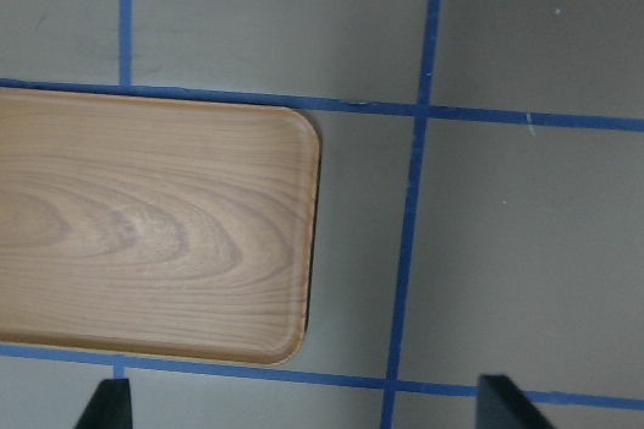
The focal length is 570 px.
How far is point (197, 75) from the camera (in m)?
0.459
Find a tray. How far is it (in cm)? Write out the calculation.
Position in the image: (121, 223)
Opposite edges: (116, 351), (135, 98)
Apparent span = sqrt((135 - 116)^2 + (351 - 98)^2) = 254 px
Actual span: about 22.3 cm
Distance from the camera = focal length * actual span / apparent span = 570 * 22.3 / 254 = 50.0 cm
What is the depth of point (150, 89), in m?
0.463
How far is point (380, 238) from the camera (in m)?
0.475
